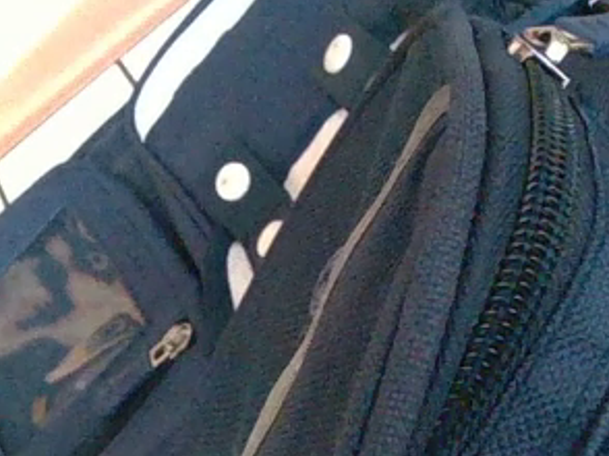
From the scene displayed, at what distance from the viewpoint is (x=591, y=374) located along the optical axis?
10.1cm

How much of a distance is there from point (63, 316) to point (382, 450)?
0.26m

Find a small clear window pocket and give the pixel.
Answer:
[59,328]

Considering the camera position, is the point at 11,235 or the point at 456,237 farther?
the point at 11,235

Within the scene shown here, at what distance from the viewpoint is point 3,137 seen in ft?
1.66

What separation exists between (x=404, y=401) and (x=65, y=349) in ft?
0.81

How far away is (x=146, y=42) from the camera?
1.604 ft

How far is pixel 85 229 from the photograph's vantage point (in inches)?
13.20

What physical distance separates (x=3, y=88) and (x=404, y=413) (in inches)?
18.45

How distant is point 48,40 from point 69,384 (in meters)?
0.27

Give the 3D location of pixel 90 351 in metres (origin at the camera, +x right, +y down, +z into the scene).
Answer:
(-0.080, 0.046, 0.306)

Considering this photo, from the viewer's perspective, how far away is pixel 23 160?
1.589 ft

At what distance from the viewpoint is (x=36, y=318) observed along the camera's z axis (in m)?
0.33

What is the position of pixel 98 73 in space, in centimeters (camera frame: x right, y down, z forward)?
(-12.3, -9.2, 49.6)

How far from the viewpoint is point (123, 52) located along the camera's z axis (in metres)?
0.49

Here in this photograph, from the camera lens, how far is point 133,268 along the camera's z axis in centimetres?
31.5
